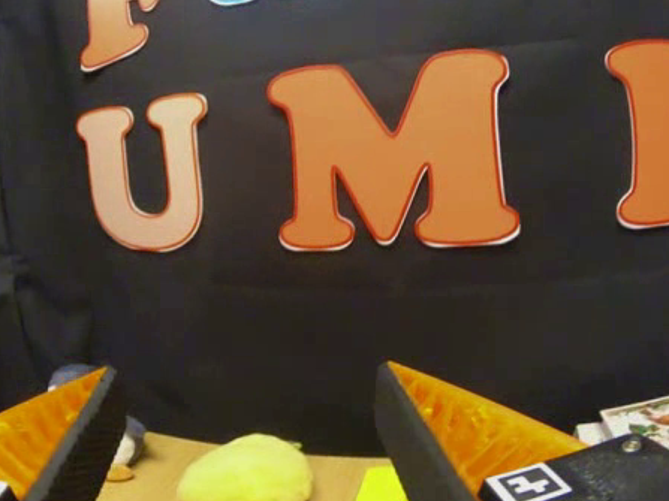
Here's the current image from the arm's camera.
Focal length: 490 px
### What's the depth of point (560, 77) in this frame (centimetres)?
Roughly 60.0 cm

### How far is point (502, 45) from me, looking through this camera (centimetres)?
Roughly 61.5 cm

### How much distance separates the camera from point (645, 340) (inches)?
Roughly 24.2 in

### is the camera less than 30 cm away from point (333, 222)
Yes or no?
No

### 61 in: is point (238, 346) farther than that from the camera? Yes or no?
No

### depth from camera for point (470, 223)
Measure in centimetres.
Roughly 67.4 cm

